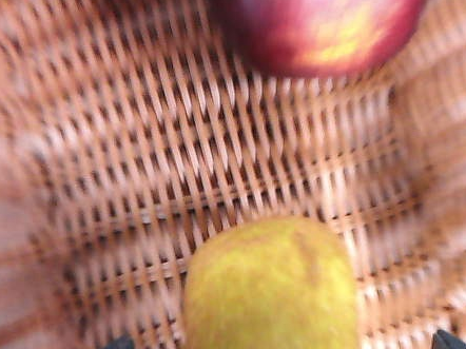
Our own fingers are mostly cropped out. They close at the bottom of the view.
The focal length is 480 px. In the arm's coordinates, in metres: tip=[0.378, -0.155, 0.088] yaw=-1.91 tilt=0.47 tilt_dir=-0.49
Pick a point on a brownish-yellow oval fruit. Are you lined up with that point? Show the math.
Brownish-yellow oval fruit: at (272, 337)
Spot straight below the gripper: (288, 345)
Offset right in the image ≈ -0.004 m
Offset up in the image ≈ 0.002 m
Image right, in the arm's axes = (cos(yaw), sin(yaw)) = (cos(-1.91), sin(-1.91)) = (-0.333, -0.943)
Image up, in the arm's axes = (-sin(yaw), cos(yaw)) = (0.943, -0.333)
Move = offset right · image right + offset up · image up = -0.004 · (-0.333, -0.943) + 0.002 · (0.943, -0.333) = (0.003, 0.003) m
Goal = tip + move = (0.378, -0.155) + (0.003, 0.003) = (0.381, -0.152) m
Length of the move = √(0.003² + 0.003²) = 0.004 m
Lined up (within 0.02 m)? 0.004 < 0.02, so yes
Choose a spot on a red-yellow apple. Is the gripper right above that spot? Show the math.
Red-yellow apple: at (314, 21)
Spot straight below the gripper: (288, 345)
Offset right in the image ≈ 0.008 m
Offset up in the image ≈ 0.089 m
Image right, in the arm's axes = (cos(yaw), sin(yaw)) = (cos(-1.91), sin(-1.91)) = (-0.333, -0.943)
Image up, in the arm's axes = (-sin(yaw), cos(yaw)) = (0.943, -0.333)
Move = offset right · image right + offset up · image up = 0.008 · (-0.333, -0.943) + 0.089 · (0.943, -0.333) = (0.081, -0.037) m
Goal = tip + move = (0.378, -0.155) + (0.081, -0.037) = (0.459, -0.192) m
Length of the move = √(0.081² + (-0.037)²) = 0.089 m
Lined up (within 0.02 m)? 0.089 ≥ 0.02, so no
